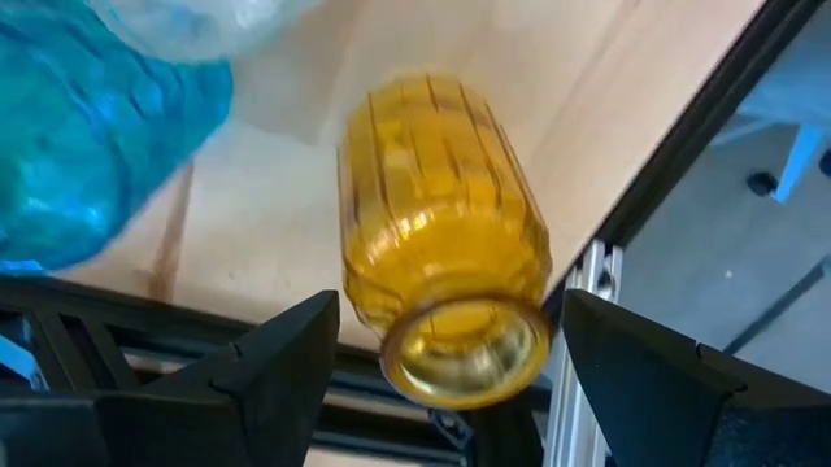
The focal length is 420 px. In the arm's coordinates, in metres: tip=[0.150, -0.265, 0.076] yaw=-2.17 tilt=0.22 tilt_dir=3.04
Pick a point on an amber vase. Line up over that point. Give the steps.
Amber vase: at (442, 292)
Going straight down, the gripper lands at: (457, 310)
Gap right in the image ≈ -0.006 m
Gap up in the image ≈ 0.018 m
Image right, in the arm's axes = (cos(yaw), sin(yaw)) = (cos(-2.17), sin(-2.17)) = (-0.564, -0.826)
Image up, in the arm's axes = (-sin(yaw), cos(yaw)) = (0.826, -0.564)
Move = gap right · image right + gap up · image up = -0.006 · (-0.564, -0.826) + 0.018 · (0.826, -0.564) = (0.018, -0.005) m
New position = tip + move = (0.150, -0.265) + (0.018, -0.005) = (0.168, -0.270) m
Distance to move = √(0.018² + (-0.005)²) = 0.019 m
Lined up to begin with (within 0.02 m)? 0.019 < 0.02, so yes
